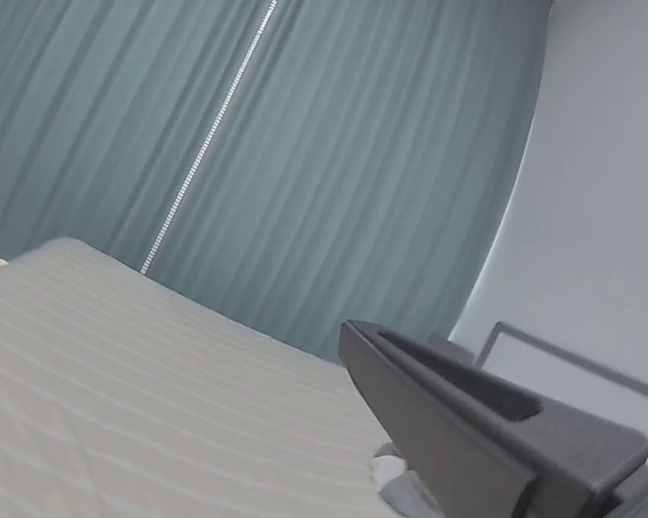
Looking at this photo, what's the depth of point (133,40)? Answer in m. 1.522 metres
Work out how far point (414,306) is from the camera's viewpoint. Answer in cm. 227.9 centimetres
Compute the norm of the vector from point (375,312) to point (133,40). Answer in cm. 184.7 centimetres
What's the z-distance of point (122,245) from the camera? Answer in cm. 170.2 centimetres
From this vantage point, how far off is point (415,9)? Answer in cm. 198.3 centimetres
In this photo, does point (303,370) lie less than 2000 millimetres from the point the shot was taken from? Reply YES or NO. YES
